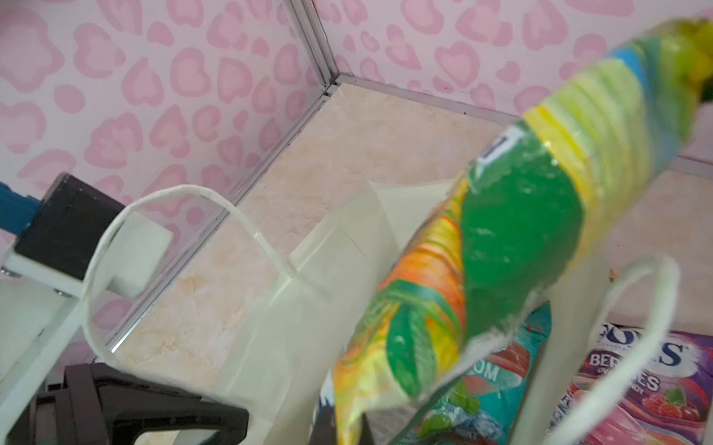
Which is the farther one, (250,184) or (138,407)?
(250,184)

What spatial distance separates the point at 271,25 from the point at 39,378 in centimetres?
65.9

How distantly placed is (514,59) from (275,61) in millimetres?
414

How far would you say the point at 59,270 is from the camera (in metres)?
0.136

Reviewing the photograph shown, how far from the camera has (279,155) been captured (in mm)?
686

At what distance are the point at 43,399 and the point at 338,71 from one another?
732mm

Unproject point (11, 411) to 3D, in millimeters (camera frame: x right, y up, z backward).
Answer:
(-120, -61, -127)

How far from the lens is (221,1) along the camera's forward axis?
585 mm

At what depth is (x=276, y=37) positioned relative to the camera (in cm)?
68.3

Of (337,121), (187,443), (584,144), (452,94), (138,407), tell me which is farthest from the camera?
(337,121)

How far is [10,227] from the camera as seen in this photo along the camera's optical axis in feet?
0.434

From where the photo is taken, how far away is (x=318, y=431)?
8.4cm

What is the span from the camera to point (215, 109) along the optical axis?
2.122ft

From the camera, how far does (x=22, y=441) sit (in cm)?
12.6

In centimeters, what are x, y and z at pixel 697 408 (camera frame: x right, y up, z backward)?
(26.5, -13.5, -31.7)

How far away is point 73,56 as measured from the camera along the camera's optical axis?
0.471 metres

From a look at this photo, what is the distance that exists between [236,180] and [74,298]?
2.017ft

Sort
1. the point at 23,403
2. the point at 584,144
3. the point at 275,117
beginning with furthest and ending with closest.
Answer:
the point at 275,117 > the point at 23,403 > the point at 584,144

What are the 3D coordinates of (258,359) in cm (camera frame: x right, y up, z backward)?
(-5.9, -7.5, -22.6)

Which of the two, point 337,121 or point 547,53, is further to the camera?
point 337,121

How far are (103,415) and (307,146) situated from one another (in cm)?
55.9

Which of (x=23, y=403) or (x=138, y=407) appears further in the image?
(x=138, y=407)

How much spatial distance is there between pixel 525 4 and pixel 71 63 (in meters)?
0.574
